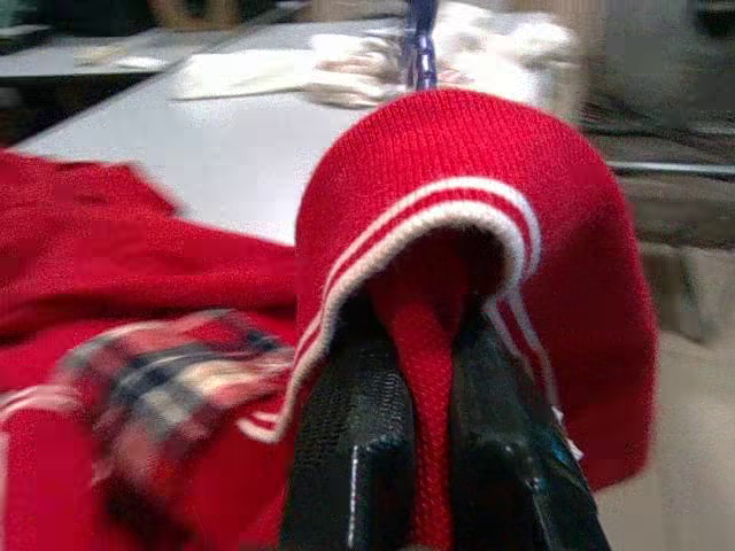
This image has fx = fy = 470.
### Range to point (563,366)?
107 millimetres.

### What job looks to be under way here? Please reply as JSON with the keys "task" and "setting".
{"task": "handling knitted garments", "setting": "a work table with fabric items on it"}

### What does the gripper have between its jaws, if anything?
Red knitted fabric with white stripes

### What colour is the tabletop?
The tabletop is a pale greyish white.

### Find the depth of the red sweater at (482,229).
65 millimetres.

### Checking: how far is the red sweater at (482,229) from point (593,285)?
40 millimetres.

